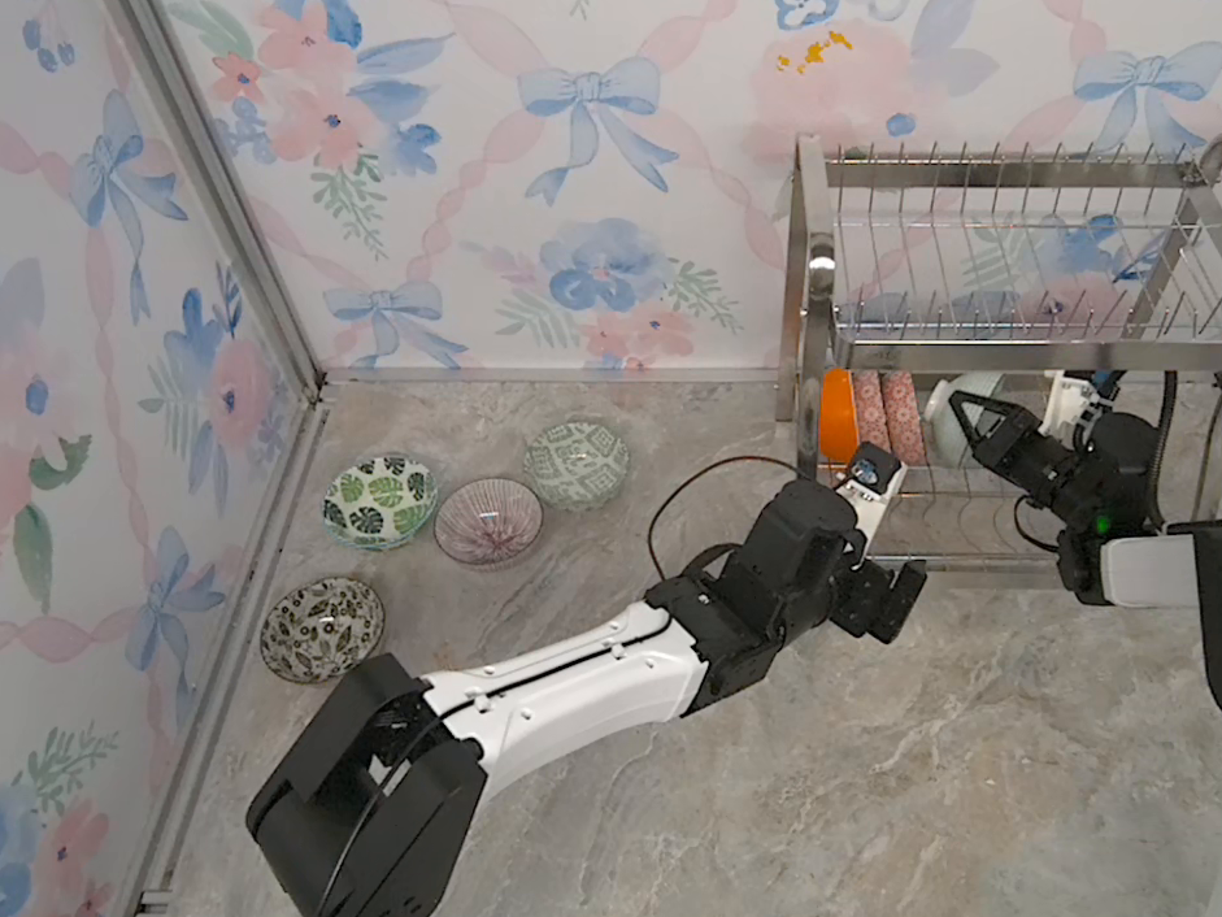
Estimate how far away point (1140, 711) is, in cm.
95.2
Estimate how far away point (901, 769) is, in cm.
91.3
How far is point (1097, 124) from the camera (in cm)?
101.0
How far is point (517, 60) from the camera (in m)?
0.954
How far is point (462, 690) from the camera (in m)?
0.500
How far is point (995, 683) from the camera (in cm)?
96.7
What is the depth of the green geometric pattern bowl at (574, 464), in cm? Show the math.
True span ≈ 11.4 cm
Edges: (539, 429), (609, 500)
Span in the image = √((609 - 539)² + (500 - 429)²) = 100 px
Focal length ≈ 970 px
Depth = focal length × true span / span in the image = 970 × 11.4 / 100 = 110.6 cm
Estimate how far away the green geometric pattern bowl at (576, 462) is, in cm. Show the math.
True span ≈ 10.8 cm
Edges: (542, 496), (609, 429)
Span in the image = √((609 - 542)² + (496 - 429)²) = 95 px
Depth = focal length × true span / span in the image = 970 × 10.8 / 95 = 110.3 cm
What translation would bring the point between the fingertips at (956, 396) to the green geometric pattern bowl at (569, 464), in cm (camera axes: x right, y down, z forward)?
-41.9, 6.9, 11.0
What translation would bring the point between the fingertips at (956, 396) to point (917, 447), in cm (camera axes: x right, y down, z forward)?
-3.4, 5.2, 3.2
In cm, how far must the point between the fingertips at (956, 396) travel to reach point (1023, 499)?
13.3
